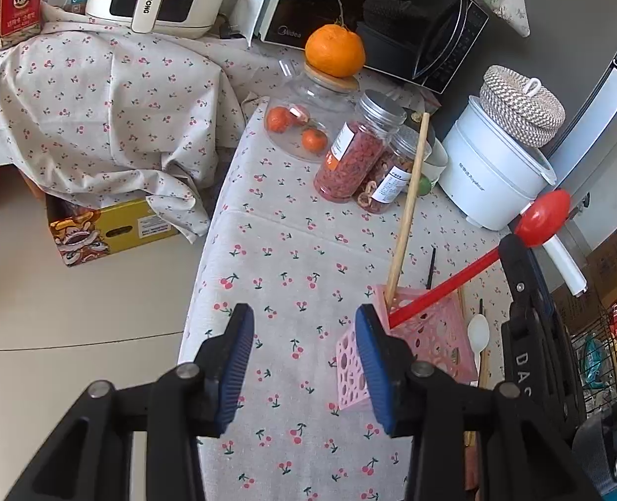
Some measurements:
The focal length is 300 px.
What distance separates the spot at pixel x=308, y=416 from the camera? Estimated at 22.8 centimetres.
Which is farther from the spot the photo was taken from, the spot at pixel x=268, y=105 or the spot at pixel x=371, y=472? The spot at pixel x=268, y=105 is more distant.
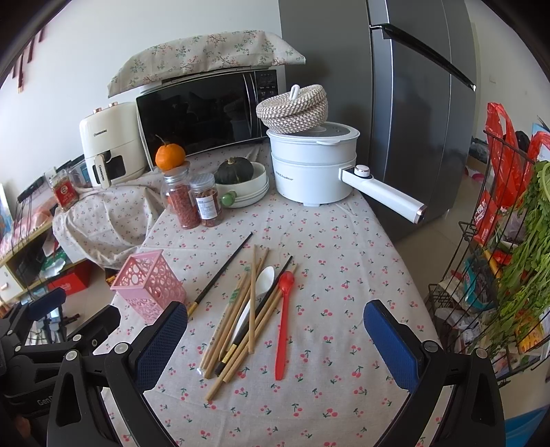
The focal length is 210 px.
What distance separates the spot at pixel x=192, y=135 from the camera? Estimated at 55.8 centimetres.
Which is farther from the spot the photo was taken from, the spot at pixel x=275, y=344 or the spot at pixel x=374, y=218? The spot at pixel x=374, y=218 is more distant.
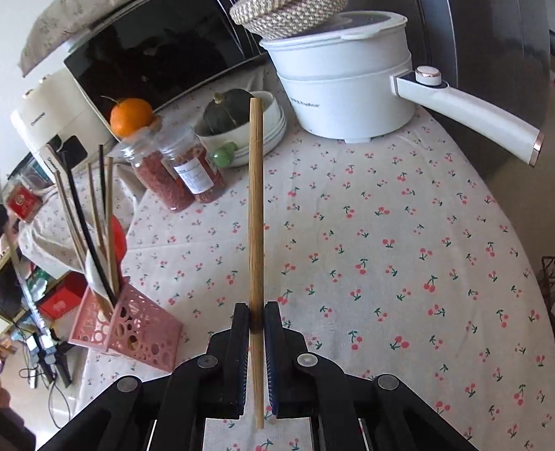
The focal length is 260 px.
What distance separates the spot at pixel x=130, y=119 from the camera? Estimated at 37.5 centimetres.
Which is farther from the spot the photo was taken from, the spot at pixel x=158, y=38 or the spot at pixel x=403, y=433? The spot at pixel x=158, y=38 is more distant.
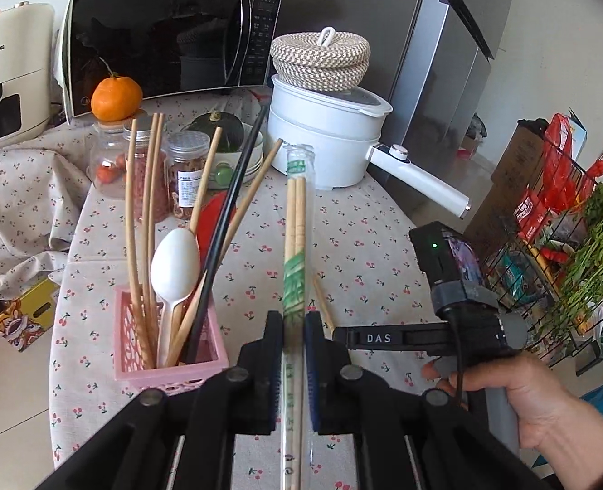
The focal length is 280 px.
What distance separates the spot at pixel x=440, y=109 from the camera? Estimated at 66.7 centimetres.
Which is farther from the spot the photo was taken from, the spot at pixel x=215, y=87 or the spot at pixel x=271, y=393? The spot at pixel x=215, y=87 is more distant.
